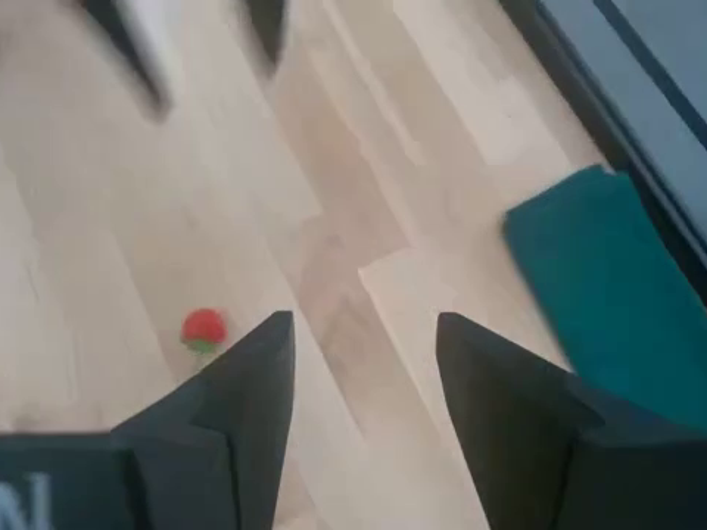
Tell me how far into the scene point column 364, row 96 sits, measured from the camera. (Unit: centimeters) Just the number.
39
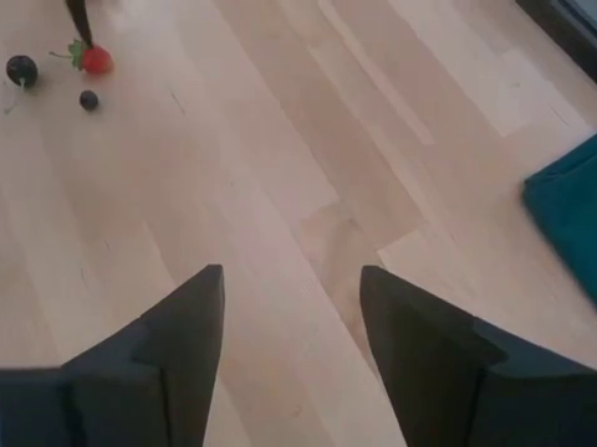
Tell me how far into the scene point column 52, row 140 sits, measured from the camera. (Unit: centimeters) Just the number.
32
